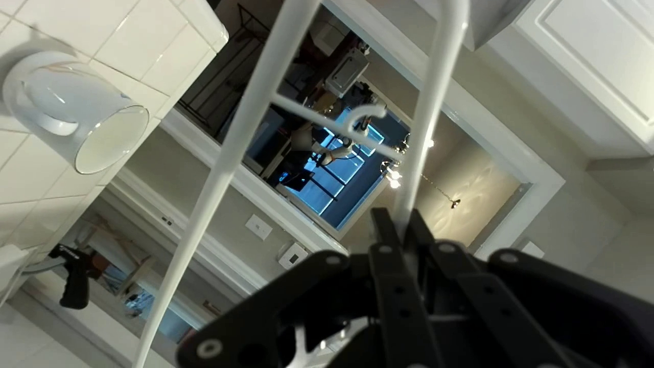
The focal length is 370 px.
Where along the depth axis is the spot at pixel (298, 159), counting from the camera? around 3.905 m
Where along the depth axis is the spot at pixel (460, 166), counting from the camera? around 4.126 m
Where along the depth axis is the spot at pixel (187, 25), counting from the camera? around 0.530 m
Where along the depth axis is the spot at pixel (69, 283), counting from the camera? around 0.691 m
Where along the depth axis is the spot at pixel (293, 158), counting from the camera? around 3.903 m
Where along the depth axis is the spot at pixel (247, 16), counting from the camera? around 2.969 m
